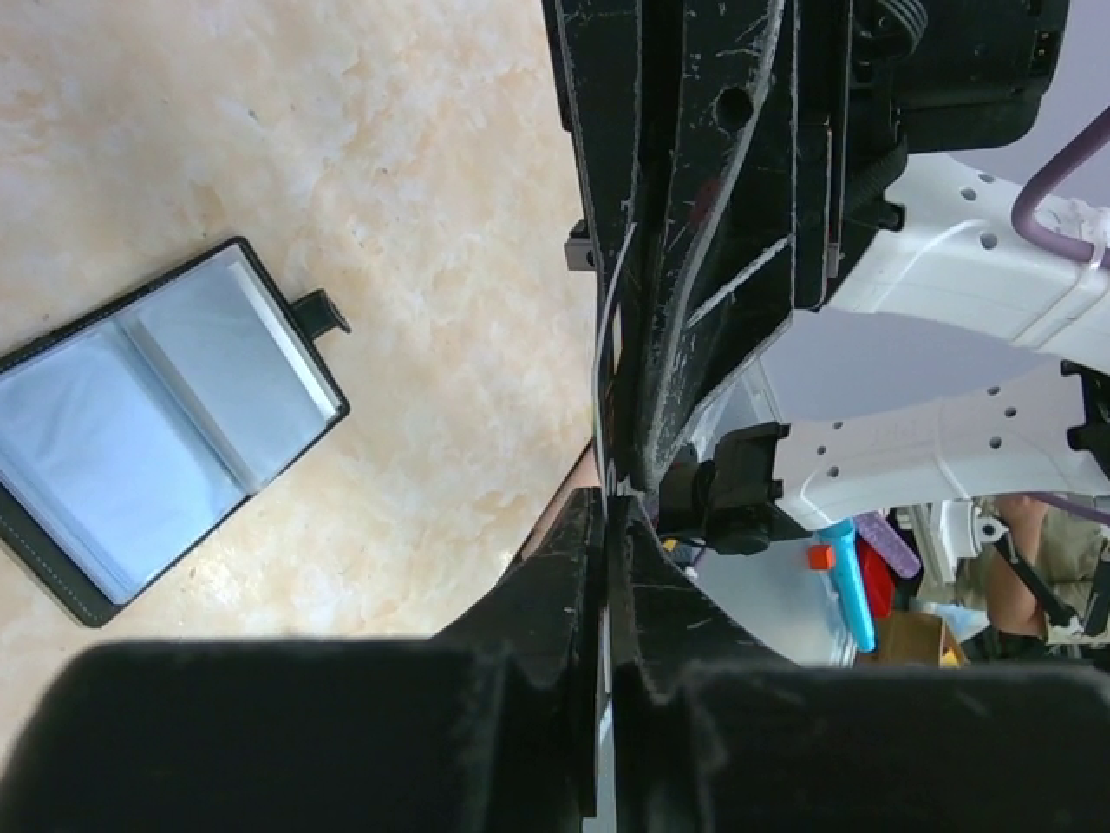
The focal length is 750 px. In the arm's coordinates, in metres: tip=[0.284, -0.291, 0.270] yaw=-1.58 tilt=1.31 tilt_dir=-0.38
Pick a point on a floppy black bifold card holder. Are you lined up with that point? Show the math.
Floppy black bifold card holder: at (14, 502)
Going straight down, the gripper lands at: (94, 556)
Gap right in the picture ≈ -0.028 m
Gap up in the picture ≈ 0.018 m
Picture right, in the arm's axes = (cos(yaw), sin(yaw)) = (cos(-1.58), sin(-1.58)) = (-0.009, -1.000)
Picture up, in the arm's axes = (-sin(yaw), cos(yaw)) = (1.000, -0.009)
Move = gap right × picture right + gap up × picture up = -0.028 × (-0.009, -1.000) + 0.018 × (1.000, -0.009) = (0.018, 0.028) m
Target = tip + move = (0.284, -0.291) + (0.018, 0.028) = (0.302, -0.263) m
Distance to move = √(0.018² + 0.028²) = 0.033 m
Lined up (within 0.02 m)? 0.033 ≥ 0.02, so no
